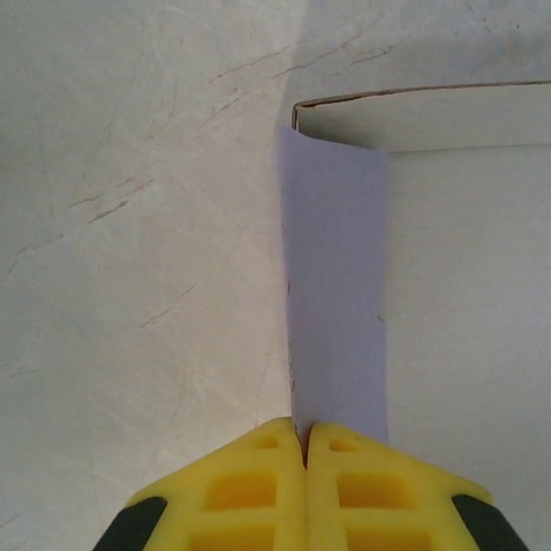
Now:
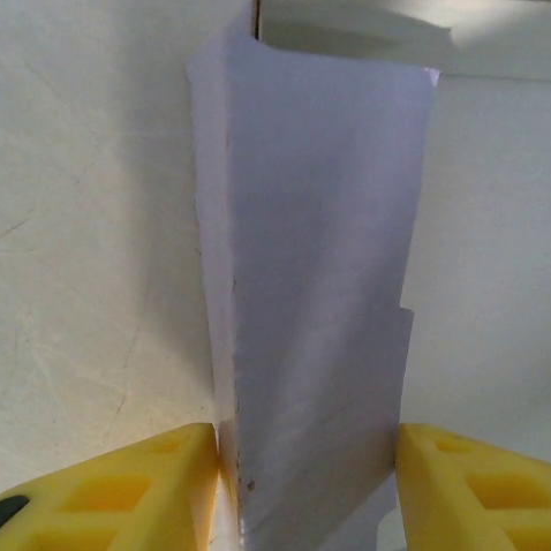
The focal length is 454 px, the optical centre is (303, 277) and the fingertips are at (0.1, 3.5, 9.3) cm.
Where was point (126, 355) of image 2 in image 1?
[258, 387]
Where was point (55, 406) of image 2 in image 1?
[208, 426]
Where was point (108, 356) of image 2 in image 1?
[246, 387]
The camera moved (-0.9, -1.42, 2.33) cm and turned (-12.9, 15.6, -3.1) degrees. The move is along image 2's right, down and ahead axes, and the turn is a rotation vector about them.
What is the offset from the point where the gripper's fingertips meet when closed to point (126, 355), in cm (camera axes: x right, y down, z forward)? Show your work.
Match in image 1: (258, 387)
Lens distortion: small
Without the rotation = (258, 387) rotated by (12.9, -15.6, 3.1) degrees = (126, 280)
Disparity in y = 280 - 355 = -75 px
Pixels from centre = 280 - 277 = 3 px
Depth = (focal length * move down - pixels from centre * move ahead) / disparity = (454 * (-1.42) - 3 * 2.33) / (-75) = (-644.68 - 6.99) / (-75) = -651.67 / (-75) = 8.7 cm
Right of the camera = (x - centre x) * depth / focal length = (126 - 303) * 8.7 / 454 = -3.4 cm
Down from the camera = (y - centre y) * depth / focal length = (355 - 277) * 8.7 / 454 = 1.5 cm
Offset = (right, down, depth) - fingertips = (-3.4, 1.5, 8.7) - (0.1, 3.5, 9.3) = (-3.5, -2.0, -0.6) cm
Is that point where the fingertips would close? no
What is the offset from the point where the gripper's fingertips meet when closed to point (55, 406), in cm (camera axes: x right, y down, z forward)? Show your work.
Match in image 1: (208, 426)
Lens distortion: small
Without the rotation = (208, 426) rotated by (12.9, -15.6, 3.1) degrees = (70, 319)
Disparity in y = 319 - 406 = -87 px
Pixels from centre = 319 - 277 = 42 px
Depth = (focal length * move down - pixels from centre * move ahead) / disparity = (454 * (-1.42) - 42 * 2.33) / (-87) = (-644.68 - 97.86) / (-87) = -742.54 / (-87) = 8.5 cm
Right of the camera = (x - centre x) * depth / focal length = (55 - 303) * 8.5 / 454 = -4.6 cm
Down from the camera = (y - centre y) * depth / focal length = (406 - 277) * 8.5 / 454 = 2.4 cm
Offset = (right, down, depth) - fingertips = (-4.6, 2.4, 8.5) - (0.1, 3.5, 9.3) = (-4.7, -1.1, -0.8) cm
Is that point where the fingertips would close? maybe
